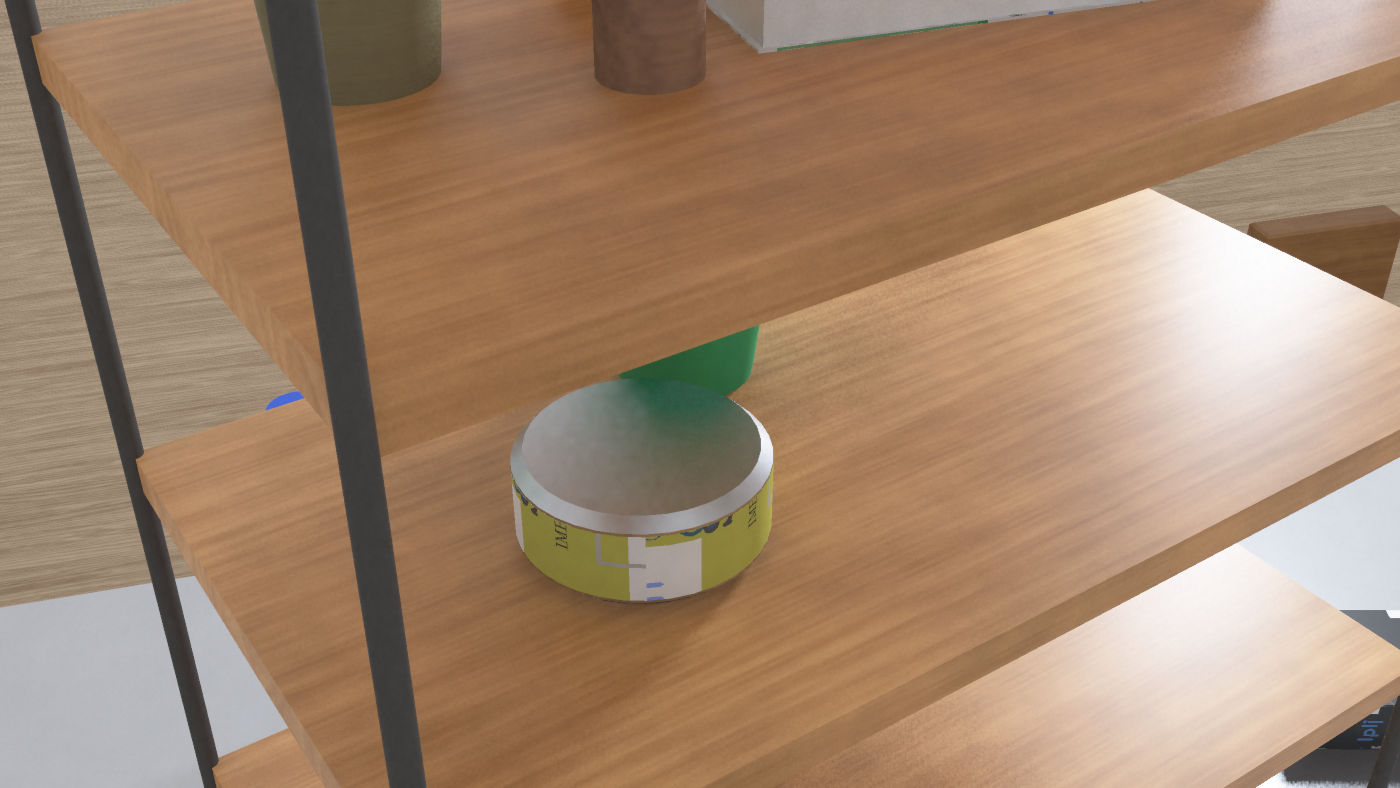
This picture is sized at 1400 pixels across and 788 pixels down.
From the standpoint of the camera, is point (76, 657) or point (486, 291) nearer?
point (486, 291)

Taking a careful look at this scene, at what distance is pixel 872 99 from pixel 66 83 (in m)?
0.228

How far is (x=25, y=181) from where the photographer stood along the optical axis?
128.42 inches

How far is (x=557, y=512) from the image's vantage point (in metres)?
0.469

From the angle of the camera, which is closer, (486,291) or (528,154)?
(486,291)

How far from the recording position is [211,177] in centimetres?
37.9

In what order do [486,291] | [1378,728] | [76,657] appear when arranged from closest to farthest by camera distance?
[486,291], [1378,728], [76,657]

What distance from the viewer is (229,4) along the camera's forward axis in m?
0.485

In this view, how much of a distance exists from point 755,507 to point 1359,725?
0.541m

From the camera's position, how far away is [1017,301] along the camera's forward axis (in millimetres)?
642

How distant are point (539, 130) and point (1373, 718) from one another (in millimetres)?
669

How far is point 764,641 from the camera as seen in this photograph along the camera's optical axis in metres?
0.468

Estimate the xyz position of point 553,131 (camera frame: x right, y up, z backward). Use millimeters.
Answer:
(-38, 69, -403)

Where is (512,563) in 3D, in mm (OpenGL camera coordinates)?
(-61, -55, -499)

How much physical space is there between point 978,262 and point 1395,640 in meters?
0.418

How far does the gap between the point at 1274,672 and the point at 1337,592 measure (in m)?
0.346

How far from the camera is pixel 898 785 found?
2.050ft

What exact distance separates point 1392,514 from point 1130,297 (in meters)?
0.522

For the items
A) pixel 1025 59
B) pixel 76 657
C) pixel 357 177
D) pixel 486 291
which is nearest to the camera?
pixel 486 291

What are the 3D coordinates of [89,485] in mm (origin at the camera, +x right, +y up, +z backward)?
(-937, -140, -2359)

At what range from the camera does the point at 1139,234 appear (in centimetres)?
69.3

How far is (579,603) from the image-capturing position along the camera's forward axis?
48.2 cm

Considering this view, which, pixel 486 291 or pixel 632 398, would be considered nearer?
pixel 486 291
